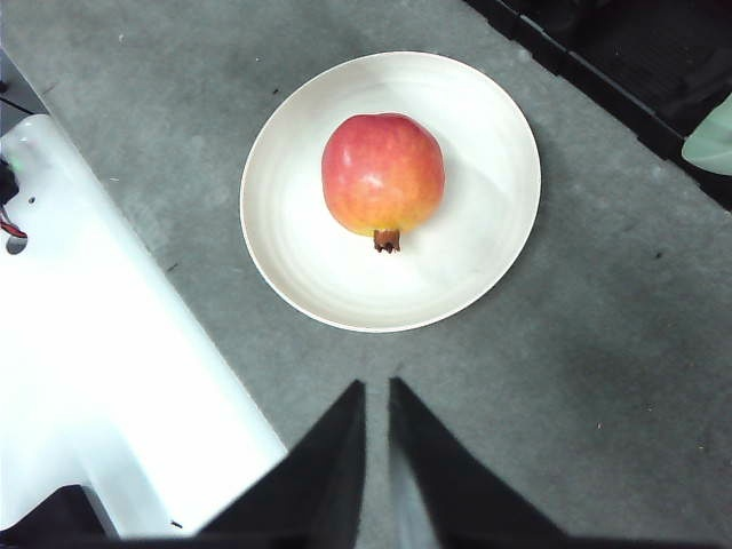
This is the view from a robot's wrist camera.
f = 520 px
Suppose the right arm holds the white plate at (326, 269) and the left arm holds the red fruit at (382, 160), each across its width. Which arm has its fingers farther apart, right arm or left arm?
Right arm.

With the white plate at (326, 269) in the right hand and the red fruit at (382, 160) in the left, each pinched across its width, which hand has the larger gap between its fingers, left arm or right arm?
Right arm.

